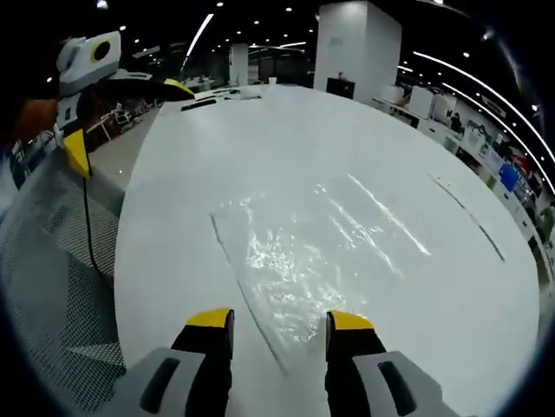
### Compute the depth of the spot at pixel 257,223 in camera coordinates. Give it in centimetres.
19.4 centimetres.

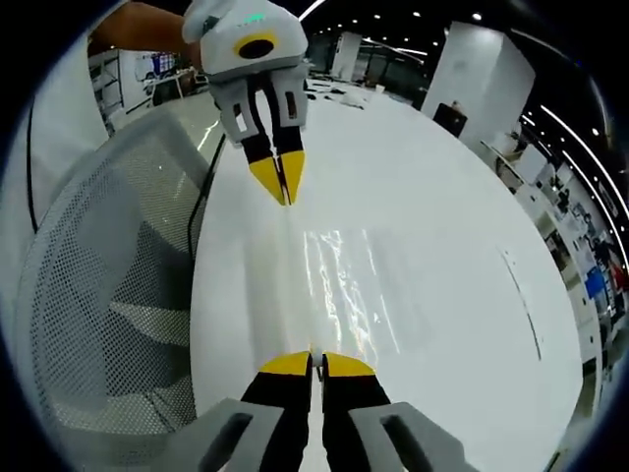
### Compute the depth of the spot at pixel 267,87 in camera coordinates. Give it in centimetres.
13.3 centimetres.

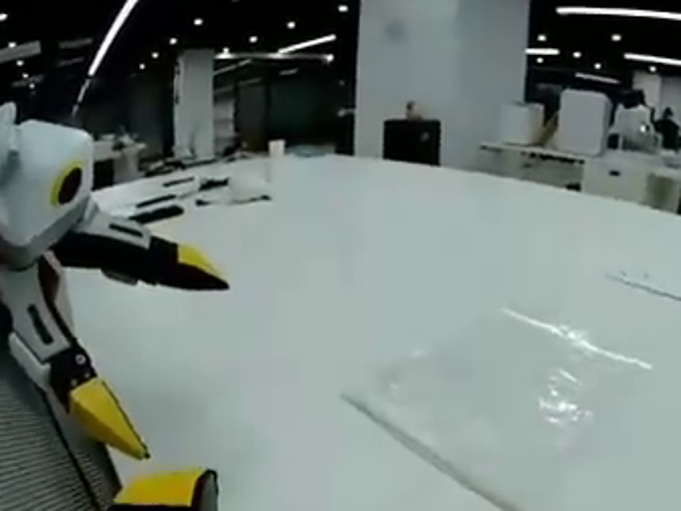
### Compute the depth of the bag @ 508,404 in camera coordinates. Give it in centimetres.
28.7 centimetres.

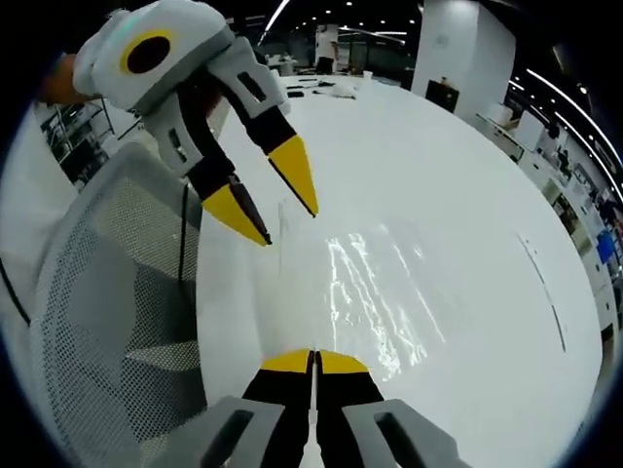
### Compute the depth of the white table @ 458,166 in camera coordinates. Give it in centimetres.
39.7 centimetres.

